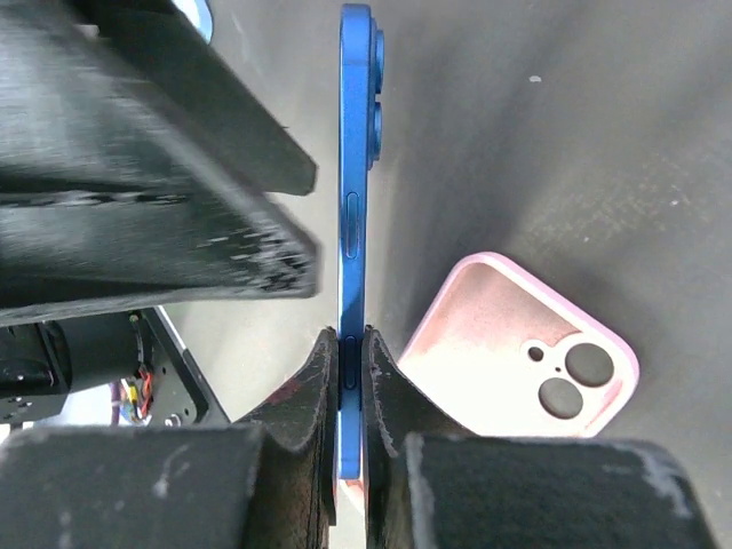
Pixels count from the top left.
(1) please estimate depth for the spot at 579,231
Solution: Approximately 157 millimetres
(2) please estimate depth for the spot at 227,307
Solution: Approximately 303 millimetres
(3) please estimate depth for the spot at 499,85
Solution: Approximately 168 millimetres
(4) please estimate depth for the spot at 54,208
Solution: Approximately 87 millimetres
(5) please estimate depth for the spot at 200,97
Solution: Approximately 161 millimetres
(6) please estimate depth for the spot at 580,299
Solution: Approximately 160 millimetres
